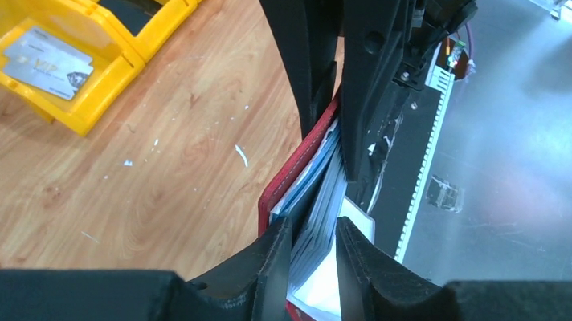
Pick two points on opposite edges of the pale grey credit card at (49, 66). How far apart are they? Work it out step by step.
True span ≈ 10.4 cm
Opposite edges: (8, 43), (83, 85)
Apparent span = √((83 − 8)² + (85 − 43)²) = 86 px
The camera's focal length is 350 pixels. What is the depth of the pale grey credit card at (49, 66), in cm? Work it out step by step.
Distance = focal length × true span / apparent span = 350 × 10.4 / 86 = 42.3 cm
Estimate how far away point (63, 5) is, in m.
0.38
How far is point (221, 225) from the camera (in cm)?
41.8
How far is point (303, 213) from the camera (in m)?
0.15
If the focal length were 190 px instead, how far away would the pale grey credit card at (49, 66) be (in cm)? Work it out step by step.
Distance = focal length × true span / apparent span = 190 × 10.4 / 86 = 23.0 cm
